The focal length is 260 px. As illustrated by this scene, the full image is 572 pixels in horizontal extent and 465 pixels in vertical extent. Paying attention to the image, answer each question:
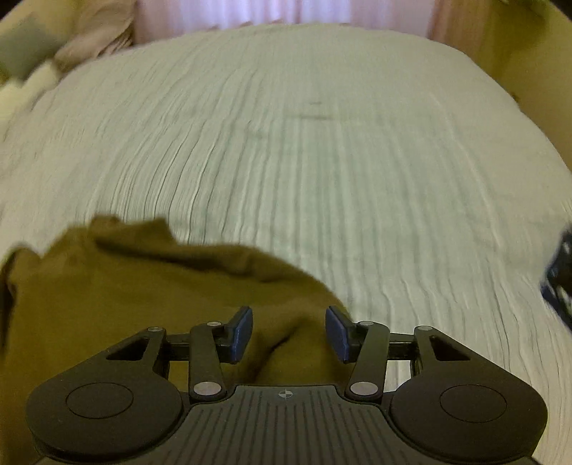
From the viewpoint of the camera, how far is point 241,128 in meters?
0.394

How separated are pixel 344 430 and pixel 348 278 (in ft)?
0.719

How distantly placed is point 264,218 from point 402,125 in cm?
30.0

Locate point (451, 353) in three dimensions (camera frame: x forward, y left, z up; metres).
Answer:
(0.070, -0.056, -0.035)

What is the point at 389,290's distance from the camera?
0.247 m

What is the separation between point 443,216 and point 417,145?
0.463 ft

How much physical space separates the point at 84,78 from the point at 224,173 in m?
0.864

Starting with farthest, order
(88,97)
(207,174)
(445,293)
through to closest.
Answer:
(88,97) → (207,174) → (445,293)

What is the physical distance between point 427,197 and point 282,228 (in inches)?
7.82

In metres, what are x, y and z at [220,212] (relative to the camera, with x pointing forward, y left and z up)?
(0.308, 0.075, 0.042)

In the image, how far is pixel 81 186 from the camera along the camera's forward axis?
13.81 inches

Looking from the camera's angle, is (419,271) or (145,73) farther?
(145,73)

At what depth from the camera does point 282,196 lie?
0.321 metres

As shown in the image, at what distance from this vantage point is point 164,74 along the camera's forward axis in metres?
0.527

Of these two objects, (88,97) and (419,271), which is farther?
(88,97)

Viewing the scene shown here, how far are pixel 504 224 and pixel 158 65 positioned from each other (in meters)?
0.870

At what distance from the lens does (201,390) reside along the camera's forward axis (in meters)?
0.056

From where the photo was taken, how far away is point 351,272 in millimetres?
261

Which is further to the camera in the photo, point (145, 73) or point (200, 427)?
point (145, 73)

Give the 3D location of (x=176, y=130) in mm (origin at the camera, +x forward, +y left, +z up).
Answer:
(405, 187, 207)

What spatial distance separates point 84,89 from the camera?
55.8 centimetres

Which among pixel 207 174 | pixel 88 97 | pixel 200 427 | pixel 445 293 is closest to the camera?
pixel 200 427

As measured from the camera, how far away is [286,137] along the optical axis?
379mm
